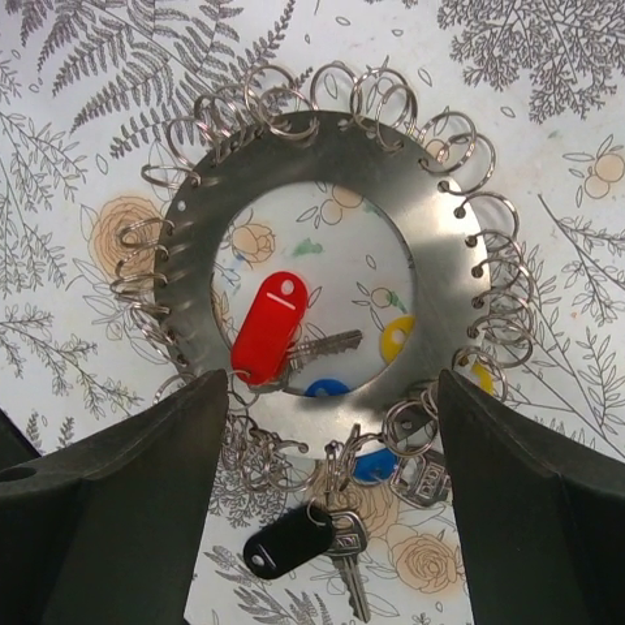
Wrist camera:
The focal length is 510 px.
[request] Test item: indicate whether the black tag is located left or right of the gripper. Answer in a sentence.
[reply] I'd say left.
[request] Is the red-headed key sitting left or right of the fingertips? Tell me briefly.
[reply] Hmm, left.
[request] How far must the jaws travel forward to reach the level of the red-headed key? Tell me briefly.
[reply] Looks like 5.6cm.
[request] how far away is the black tag from the camera in this shot
Tell me briefly.
[reply] Somewhere near 22.2cm.
